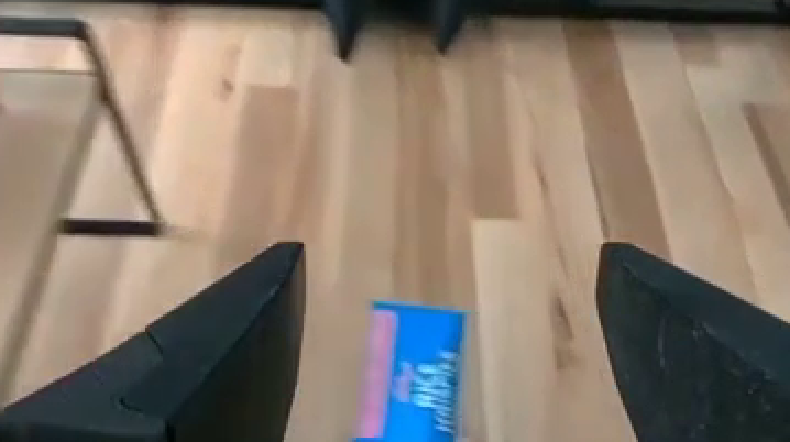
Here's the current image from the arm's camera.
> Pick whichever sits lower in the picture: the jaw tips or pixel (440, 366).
pixel (440, 366)
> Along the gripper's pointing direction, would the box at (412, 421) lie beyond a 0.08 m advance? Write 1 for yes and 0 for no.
1
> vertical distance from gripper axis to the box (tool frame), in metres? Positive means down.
0.138
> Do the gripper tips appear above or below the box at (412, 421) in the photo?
above
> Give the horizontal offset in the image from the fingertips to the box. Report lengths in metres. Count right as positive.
-0.004
